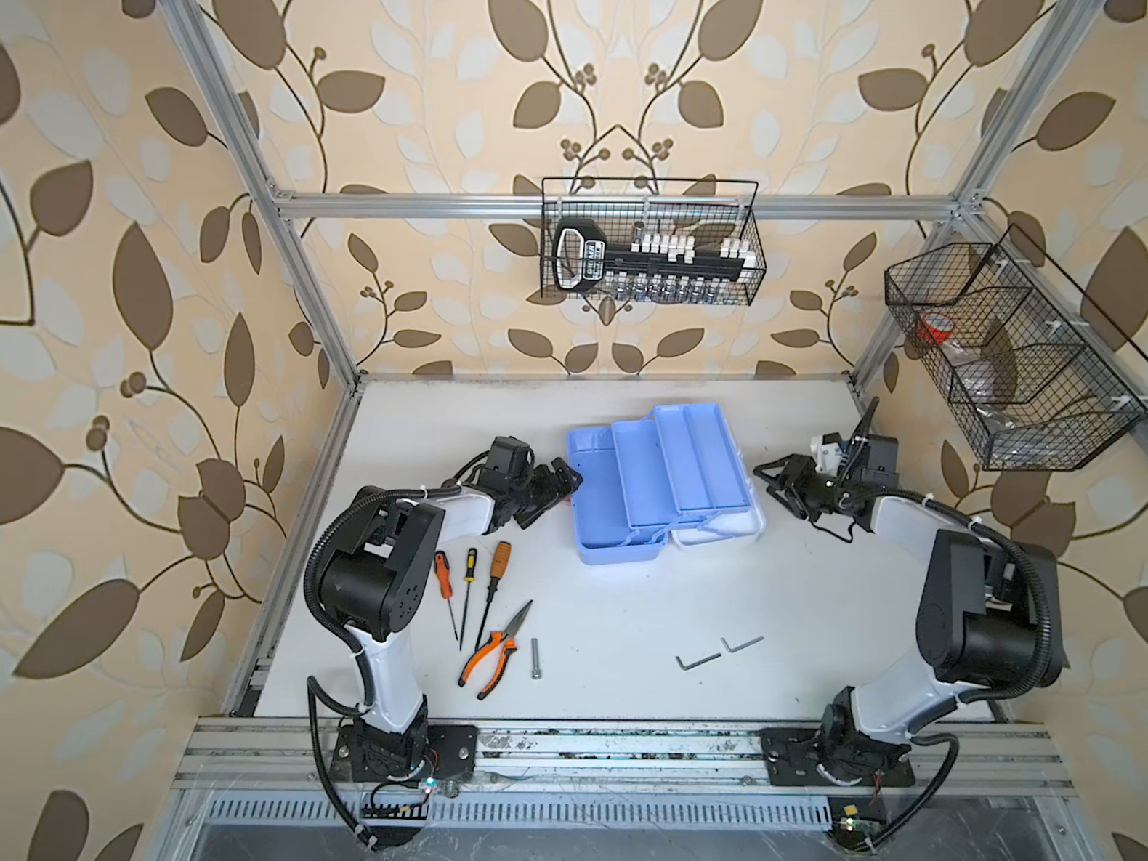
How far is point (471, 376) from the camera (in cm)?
124.6
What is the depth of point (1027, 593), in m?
0.478
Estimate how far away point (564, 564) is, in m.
0.951
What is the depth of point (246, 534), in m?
0.898
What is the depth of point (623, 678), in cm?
82.5
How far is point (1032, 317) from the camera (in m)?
0.762
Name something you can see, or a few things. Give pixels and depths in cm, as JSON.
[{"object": "red capped clear bottle", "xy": [938, 330], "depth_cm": 82.1}, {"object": "aluminium frame", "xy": [953, 211], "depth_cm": 92.7}, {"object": "black socket set holder", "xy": [653, 267], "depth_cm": 85.2}]
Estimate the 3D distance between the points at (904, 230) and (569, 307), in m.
0.643
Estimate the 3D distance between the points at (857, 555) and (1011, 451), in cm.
34.7
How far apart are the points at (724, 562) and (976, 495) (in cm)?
44.7
